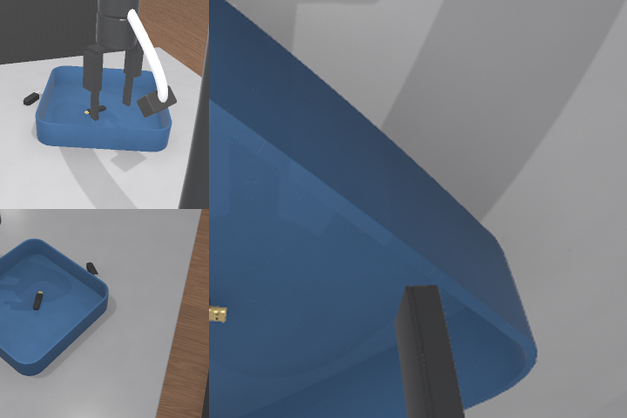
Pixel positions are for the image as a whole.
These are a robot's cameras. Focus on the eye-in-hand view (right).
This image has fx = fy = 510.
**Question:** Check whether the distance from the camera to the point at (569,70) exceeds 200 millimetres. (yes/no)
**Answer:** No

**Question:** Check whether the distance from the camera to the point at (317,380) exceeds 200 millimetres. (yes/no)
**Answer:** Yes

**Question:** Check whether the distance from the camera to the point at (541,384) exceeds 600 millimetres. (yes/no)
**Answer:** No

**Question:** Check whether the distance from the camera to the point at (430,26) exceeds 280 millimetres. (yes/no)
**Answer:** No

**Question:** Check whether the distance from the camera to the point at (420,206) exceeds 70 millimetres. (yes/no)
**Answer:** Yes

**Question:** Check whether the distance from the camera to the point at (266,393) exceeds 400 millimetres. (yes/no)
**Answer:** No

